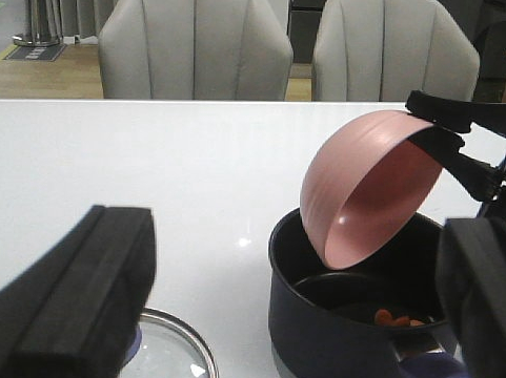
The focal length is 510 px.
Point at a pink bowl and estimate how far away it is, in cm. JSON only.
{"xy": [352, 217], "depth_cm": 41.9}
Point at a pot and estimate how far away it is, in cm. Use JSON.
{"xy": [328, 340], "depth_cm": 36.4}
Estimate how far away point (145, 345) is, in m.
0.425
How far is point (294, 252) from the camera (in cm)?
48.3
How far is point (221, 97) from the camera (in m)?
1.404
